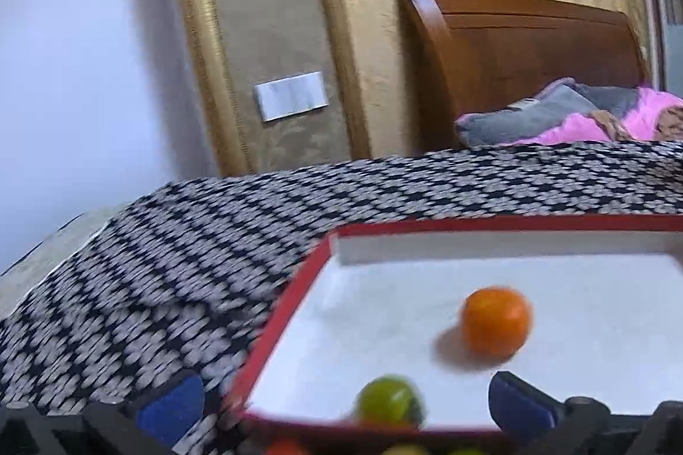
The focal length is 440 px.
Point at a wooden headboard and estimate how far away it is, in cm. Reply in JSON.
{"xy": [481, 51], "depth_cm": 120.1}
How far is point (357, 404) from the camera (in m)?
0.206
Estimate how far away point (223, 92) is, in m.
0.873
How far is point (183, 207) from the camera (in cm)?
60.1
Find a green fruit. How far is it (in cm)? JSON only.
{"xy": [387, 401], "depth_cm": 19.8}
